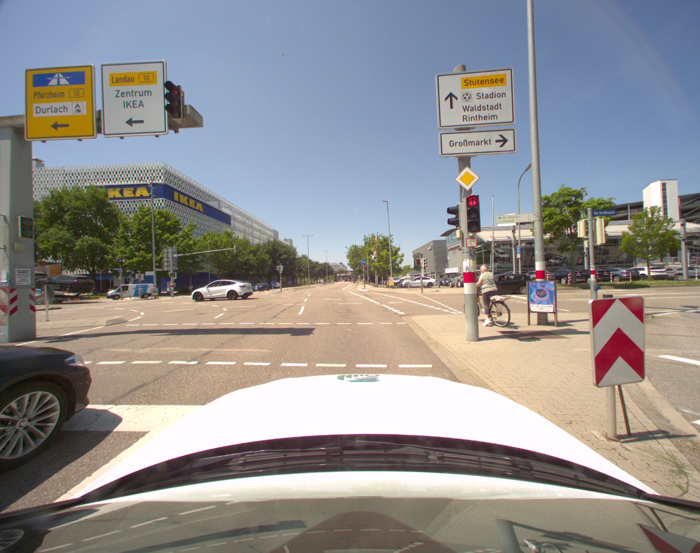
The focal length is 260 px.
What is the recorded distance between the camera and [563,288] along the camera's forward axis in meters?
19.6

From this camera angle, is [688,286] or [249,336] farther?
[688,286]

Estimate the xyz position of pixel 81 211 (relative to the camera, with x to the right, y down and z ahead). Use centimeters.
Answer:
(-4506, -1042, 4324)

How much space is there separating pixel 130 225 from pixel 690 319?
5991 cm

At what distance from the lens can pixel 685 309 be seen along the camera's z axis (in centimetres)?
927

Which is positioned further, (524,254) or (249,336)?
(524,254)

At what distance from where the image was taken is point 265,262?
68.0 metres

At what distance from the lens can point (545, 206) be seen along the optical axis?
21618mm

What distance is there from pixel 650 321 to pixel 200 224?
84.8 metres

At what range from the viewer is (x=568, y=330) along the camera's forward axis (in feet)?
22.0

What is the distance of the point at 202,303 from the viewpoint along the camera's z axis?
18.5 meters

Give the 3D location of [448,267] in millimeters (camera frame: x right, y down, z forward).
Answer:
(23756, -1795, 66711)

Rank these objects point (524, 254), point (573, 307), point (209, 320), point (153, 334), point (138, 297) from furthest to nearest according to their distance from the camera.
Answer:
point (524, 254), point (138, 297), point (573, 307), point (209, 320), point (153, 334)

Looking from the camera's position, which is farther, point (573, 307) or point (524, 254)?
point (524, 254)

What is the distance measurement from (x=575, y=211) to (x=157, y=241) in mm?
58597

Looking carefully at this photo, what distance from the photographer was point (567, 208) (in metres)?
19.4

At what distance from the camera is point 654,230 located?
23.2m

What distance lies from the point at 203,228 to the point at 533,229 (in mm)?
78512

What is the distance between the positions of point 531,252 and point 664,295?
162 ft

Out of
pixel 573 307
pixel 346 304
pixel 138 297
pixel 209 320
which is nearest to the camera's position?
pixel 209 320

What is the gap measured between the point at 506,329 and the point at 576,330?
164cm

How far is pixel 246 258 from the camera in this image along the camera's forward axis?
178 feet

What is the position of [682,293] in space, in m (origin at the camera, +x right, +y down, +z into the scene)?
(17.61, 0.99, 14.10)
